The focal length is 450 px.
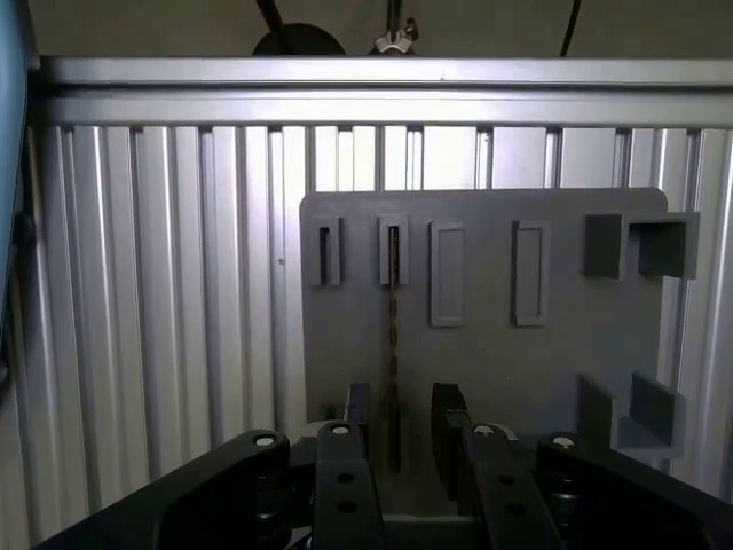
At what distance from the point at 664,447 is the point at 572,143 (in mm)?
169

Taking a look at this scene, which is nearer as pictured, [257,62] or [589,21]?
[257,62]

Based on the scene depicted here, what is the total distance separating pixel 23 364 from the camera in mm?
273

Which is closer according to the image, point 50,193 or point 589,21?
point 50,193

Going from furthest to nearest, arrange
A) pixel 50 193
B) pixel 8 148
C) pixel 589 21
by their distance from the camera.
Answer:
pixel 589 21 > pixel 50 193 > pixel 8 148

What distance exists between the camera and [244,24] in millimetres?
1022

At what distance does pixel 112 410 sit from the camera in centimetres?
27.6

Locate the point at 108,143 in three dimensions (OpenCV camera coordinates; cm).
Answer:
(-14.9, -7.8, 25.8)

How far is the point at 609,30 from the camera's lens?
1.00 meters

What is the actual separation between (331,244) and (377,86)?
0.314 ft

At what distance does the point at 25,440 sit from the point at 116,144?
0.630ft

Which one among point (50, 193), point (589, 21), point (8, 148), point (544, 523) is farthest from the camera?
point (589, 21)

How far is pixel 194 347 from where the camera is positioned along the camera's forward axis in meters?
0.27

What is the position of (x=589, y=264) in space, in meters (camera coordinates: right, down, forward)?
(0.123, -0.009, 0.249)

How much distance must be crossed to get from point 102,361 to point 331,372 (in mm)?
140

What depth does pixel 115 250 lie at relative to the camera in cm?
26.5

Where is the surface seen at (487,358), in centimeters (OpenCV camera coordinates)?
(7.0, 4.5, 26.3)

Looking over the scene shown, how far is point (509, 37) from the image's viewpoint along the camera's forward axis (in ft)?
3.29

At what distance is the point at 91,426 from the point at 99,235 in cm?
11.9

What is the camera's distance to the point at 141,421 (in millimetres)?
276

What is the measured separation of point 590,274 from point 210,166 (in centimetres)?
22.3

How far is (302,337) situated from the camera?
10.58 inches
